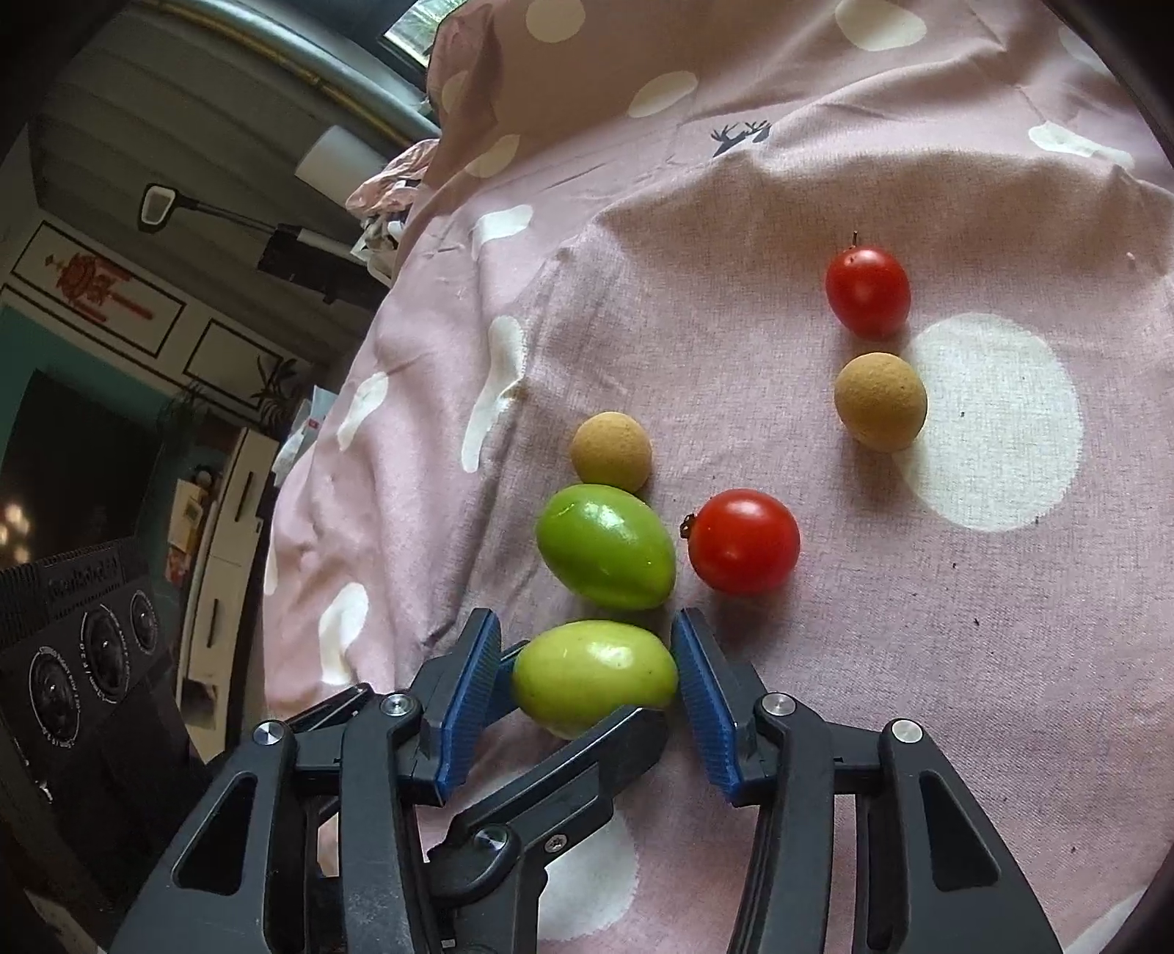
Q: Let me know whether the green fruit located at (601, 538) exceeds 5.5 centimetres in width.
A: no
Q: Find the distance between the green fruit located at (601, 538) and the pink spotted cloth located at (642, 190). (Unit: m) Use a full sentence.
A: Measured point to point, the green fruit located at (601, 538) and the pink spotted cloth located at (642, 190) are 0.155 metres apart.
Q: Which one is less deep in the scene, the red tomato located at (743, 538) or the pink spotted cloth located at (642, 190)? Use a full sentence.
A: In this photo, of the red tomato located at (743, 538) and the pink spotted cloth located at (642, 190), the one closer to the camera is the red tomato.
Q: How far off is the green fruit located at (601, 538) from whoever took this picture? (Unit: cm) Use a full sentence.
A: Seen from the camera, the green fruit located at (601, 538) lies at a depth of 11.8 centimetres.
